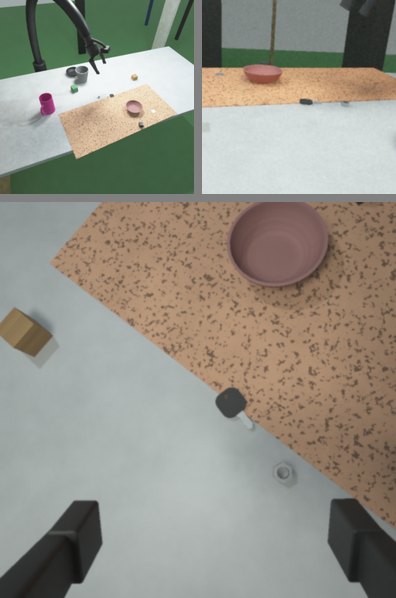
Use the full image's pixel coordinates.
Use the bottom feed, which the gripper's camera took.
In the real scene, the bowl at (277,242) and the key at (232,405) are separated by 17.6 cm, point to point.
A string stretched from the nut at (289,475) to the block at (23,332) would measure 29.6 cm.
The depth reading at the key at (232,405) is 29.8 cm.
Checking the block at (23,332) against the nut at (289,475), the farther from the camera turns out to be the block.
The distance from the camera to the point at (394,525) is 25.9 cm.
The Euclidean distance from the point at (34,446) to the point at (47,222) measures 26.8 cm.
